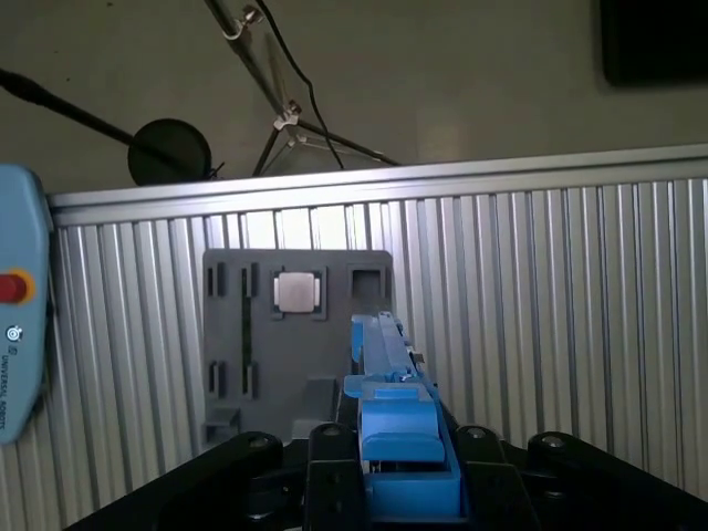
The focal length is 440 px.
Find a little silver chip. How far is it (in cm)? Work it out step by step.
Position in the image: (297, 292)
Opposite edges: (273, 293), (320, 293)
Apparent size = 320 - 273 = 47 px
Actual size ~ 5.0 cm
Distance from the camera = focal length * actual size / apparent size = 440 * 5.0 / 47 = 46.8 cm
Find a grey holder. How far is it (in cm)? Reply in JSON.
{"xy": [238, 364], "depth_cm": 47.9}
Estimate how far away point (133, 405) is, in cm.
49.1
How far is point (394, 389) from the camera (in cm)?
12.4
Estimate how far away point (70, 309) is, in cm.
48.8
